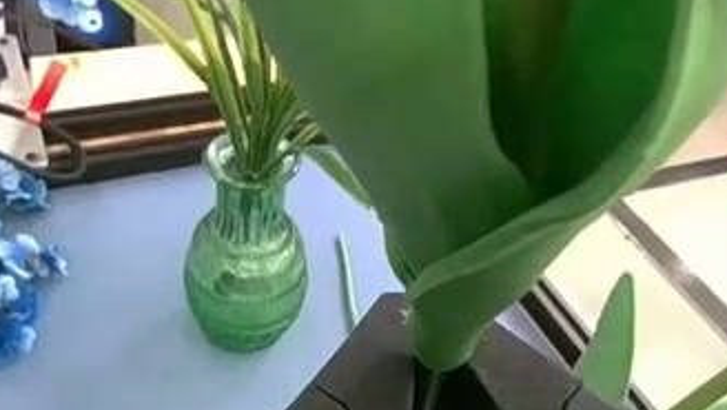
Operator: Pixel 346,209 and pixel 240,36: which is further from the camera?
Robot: pixel 346,209
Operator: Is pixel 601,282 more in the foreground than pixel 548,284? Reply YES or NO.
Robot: NO.
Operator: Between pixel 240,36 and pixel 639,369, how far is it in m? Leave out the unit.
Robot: 1.513
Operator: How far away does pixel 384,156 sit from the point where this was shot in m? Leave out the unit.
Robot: 0.075
